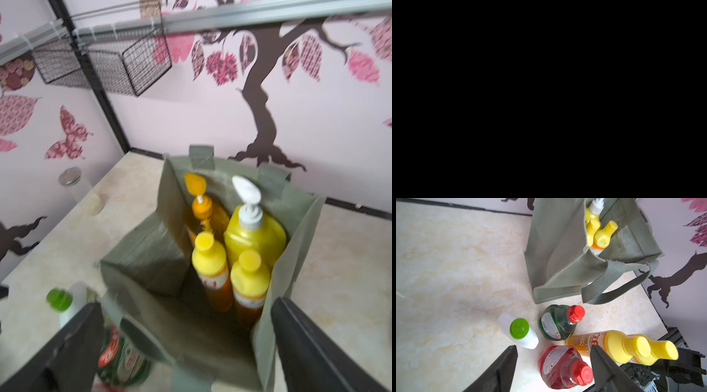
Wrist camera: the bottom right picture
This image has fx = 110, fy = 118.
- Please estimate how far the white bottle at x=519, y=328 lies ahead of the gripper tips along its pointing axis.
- Approximately 0.055 m.
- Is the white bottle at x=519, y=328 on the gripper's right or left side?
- Left.
